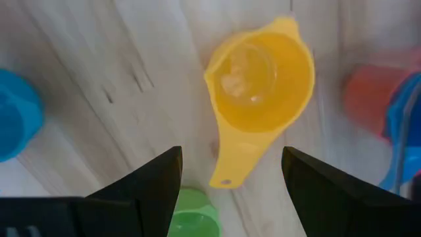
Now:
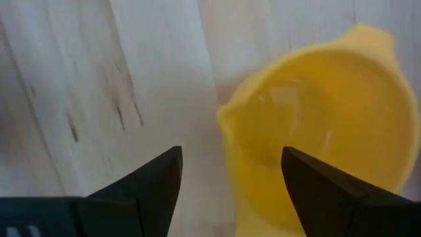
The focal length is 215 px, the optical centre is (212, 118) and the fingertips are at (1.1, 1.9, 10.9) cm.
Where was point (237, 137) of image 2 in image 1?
[217, 91]
